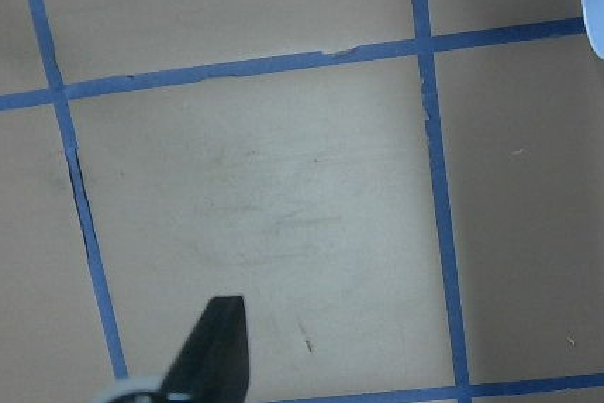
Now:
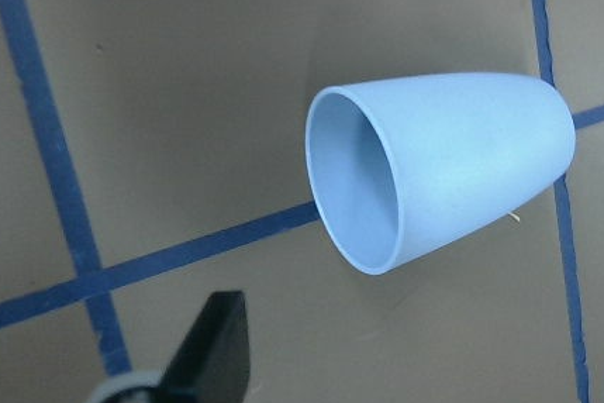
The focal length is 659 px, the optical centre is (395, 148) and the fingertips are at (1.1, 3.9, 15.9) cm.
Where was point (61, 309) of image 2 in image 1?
[403, 57]
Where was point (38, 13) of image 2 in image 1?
out of view
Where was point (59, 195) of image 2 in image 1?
out of view
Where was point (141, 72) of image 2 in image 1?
out of view
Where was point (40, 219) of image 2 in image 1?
out of view
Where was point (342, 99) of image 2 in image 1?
out of view
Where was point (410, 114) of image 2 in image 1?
out of view
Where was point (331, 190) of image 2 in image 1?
[597, 4]
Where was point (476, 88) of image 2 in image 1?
out of view
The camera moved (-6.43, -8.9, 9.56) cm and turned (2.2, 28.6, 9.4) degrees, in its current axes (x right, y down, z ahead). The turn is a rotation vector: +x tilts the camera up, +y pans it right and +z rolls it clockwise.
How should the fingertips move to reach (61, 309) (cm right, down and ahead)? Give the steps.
Match in image 1: (403, 57)
Lens distortion: small
With the camera's turn undone = (403, 57) rotated by (-2.2, -28.6, -9.4) degrees = (32, 102)
Disparity in y = 102 - 309 = -207 px
Pixels from centre = 102 - 148 = -46 px
Depth = (focal length * move down - pixels from centre * move ahead) / disparity = (659 * (-8.9) - (-46) * 9.56) / (-207) = (-5865.1 - (-439.76)) / (-207) = -5425.34 / (-207) = 26.2 cm
Right of the camera = (x - centre x) * depth / focal length = (61 - 395) * 26.2 / 659 = -13.3 cm
Down from the camera = (y - centre y) * depth / focal length = (309 - 148) * 26.2 / 659 = 6.4 cm
From the fingertips = (right, down, depth) - fingertips = (-13.3, 6.4, 26.2) - (1.1, 3.9, 15.9) = (-14.4, 2.5, 10.3) cm
Is that point where the fingertips would close? no
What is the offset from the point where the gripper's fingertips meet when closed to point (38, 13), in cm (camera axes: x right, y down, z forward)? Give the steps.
Match in image 1: out of view, so can't triangulate
Depth by eye ≈ 24.4 cm
Right of the camera = (x - centre x) * depth / focal length = (38 - 395) * 24.4 / 659 = -13.2 cm
Down from the camera = (y - centre y) * depth / focal length = (13 - 148) * 24.4 / 659 = -5.0 cm
From the fingertips = (right, down, depth) - fingertips = (-13.2, -5.0, 24.4) - (1.1, 3.9, 15.9) = (-14.3, -8.9, 8.5) cm
Is that point where the fingertips would close? no
